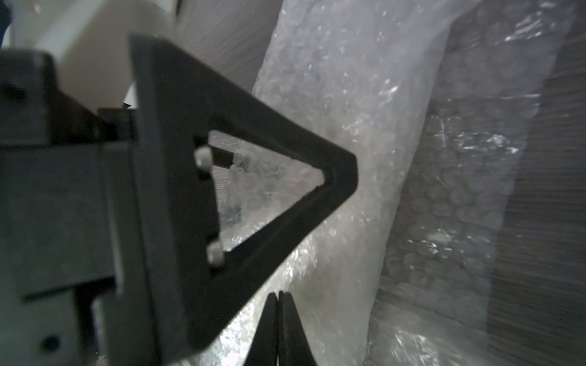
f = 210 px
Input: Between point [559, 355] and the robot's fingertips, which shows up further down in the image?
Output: Point [559, 355]
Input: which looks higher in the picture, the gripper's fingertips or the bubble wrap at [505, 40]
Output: The bubble wrap at [505, 40]
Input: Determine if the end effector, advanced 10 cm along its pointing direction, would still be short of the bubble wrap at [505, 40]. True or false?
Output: False
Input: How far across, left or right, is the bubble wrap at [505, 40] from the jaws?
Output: Right by 11.0 cm
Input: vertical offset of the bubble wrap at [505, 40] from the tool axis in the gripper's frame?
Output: Up by 10.2 cm
